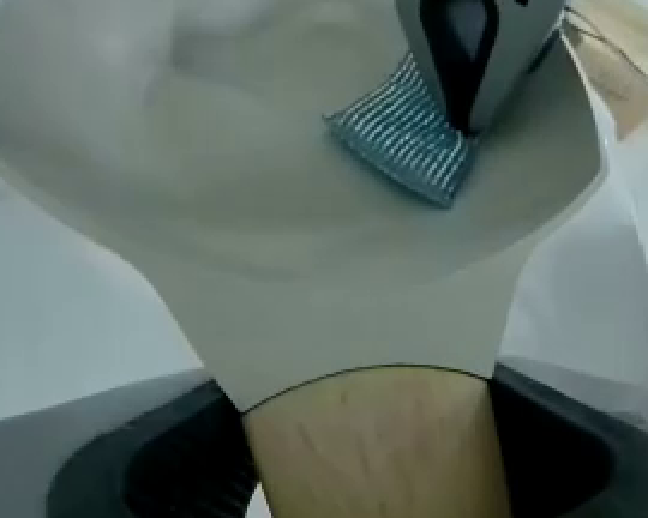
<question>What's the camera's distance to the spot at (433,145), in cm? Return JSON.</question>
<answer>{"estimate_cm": 19.3}</answer>
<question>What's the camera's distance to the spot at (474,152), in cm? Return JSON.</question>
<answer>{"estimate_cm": 19.4}</answer>
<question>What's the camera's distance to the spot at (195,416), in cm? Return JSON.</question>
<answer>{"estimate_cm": 8.1}</answer>
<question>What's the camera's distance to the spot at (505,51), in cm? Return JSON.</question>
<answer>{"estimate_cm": 13.5}</answer>
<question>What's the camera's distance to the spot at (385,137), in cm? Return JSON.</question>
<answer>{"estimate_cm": 19.5}</answer>
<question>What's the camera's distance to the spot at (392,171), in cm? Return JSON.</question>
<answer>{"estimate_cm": 19.6}</answer>
